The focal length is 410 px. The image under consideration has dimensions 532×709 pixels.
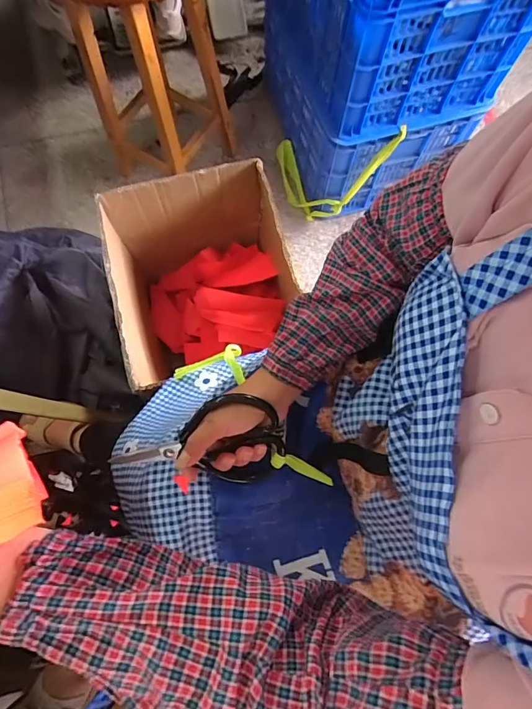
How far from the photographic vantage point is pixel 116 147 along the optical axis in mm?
1120

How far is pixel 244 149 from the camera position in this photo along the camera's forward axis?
1266 millimetres

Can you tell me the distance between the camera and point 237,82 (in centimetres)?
130.2

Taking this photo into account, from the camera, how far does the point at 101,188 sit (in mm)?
1236

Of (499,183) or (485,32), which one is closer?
(499,183)

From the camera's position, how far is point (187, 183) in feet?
2.526

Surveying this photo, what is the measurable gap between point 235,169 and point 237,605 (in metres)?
0.711

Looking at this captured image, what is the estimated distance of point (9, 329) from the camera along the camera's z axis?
1.064 m

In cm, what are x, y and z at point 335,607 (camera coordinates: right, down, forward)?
(5.1, 18.8, 30.5)

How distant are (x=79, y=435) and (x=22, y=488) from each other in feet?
1.826

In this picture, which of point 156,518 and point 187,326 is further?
point 187,326

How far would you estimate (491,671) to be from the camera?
0.210m

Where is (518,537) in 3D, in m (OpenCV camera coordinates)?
(0.119, 0.086, 0.195)

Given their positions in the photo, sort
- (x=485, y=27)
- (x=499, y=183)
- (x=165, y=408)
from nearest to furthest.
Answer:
(x=499, y=183) < (x=165, y=408) < (x=485, y=27)

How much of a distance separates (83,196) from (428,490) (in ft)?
4.305

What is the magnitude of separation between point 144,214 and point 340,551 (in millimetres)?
692

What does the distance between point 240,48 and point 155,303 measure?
926mm

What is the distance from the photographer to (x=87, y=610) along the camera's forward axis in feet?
0.801

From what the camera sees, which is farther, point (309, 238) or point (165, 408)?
point (309, 238)

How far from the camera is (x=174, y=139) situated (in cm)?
103.9

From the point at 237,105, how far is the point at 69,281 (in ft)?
2.372

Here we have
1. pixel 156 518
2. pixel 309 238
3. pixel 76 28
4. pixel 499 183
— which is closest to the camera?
pixel 499 183

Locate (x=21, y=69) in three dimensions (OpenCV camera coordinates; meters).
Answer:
(-0.858, -1.002, 1.445)
